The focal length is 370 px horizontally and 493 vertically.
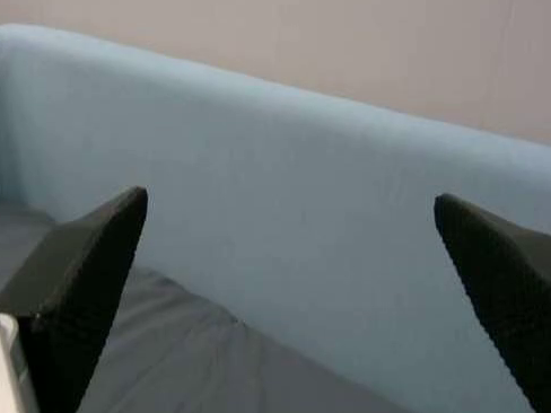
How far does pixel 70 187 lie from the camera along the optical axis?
919 mm

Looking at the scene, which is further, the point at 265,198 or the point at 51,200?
the point at 51,200

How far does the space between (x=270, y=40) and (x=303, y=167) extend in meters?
0.253

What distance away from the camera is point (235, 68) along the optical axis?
838mm

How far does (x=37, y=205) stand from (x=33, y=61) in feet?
0.962

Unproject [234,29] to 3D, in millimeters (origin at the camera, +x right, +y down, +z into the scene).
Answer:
(-95, -299, 822)

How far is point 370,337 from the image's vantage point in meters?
0.690

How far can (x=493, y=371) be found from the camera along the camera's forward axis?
24.47 inches

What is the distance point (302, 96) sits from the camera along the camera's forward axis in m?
0.694

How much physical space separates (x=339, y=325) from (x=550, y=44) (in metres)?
0.516

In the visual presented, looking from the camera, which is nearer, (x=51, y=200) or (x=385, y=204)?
(x=385, y=204)

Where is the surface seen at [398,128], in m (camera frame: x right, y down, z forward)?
(0.208, -0.100, 0.634)

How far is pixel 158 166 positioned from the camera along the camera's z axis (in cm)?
80.5

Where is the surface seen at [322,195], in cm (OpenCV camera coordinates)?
(8.5, -1.5, 68.2)

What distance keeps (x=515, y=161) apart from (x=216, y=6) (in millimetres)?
633

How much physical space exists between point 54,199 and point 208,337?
0.596m

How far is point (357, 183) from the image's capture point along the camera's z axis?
0.656 meters

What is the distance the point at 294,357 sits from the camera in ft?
2.188

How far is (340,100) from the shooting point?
0.678 m

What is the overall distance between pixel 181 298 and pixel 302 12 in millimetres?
504
